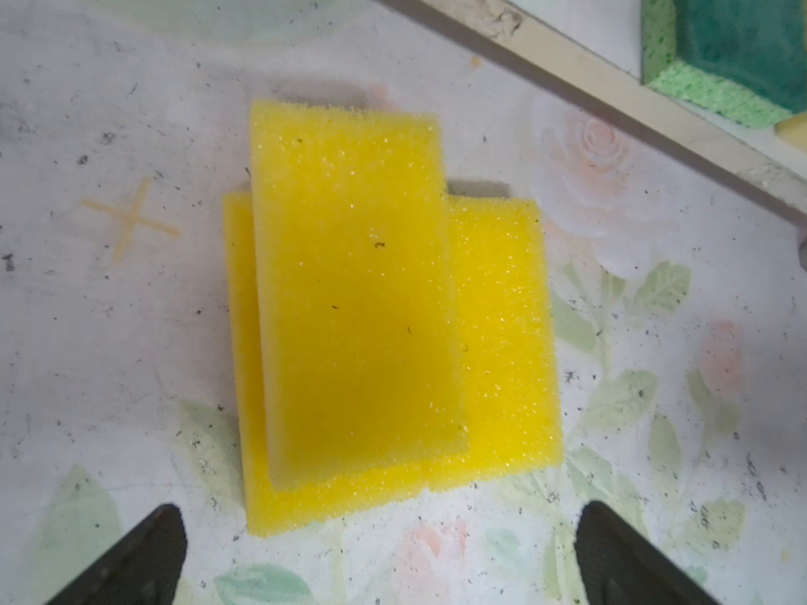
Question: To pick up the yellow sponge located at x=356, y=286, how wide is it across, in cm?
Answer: approx. 6.6 cm

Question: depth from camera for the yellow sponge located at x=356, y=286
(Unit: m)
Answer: approx. 0.135 m

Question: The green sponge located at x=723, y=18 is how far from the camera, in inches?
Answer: approx. 5.7 in

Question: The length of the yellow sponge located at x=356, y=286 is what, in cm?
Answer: approx. 11.2 cm

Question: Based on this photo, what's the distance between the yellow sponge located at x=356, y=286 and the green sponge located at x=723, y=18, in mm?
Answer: approx. 159 mm

